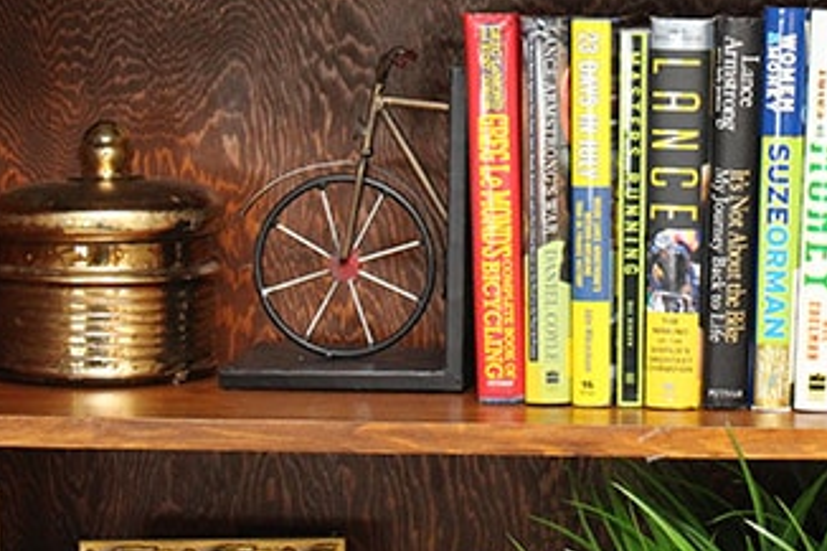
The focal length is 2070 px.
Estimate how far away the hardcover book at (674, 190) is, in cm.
156.0
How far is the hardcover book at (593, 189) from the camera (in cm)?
157.0
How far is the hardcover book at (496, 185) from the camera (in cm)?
158.2
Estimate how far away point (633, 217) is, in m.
1.572
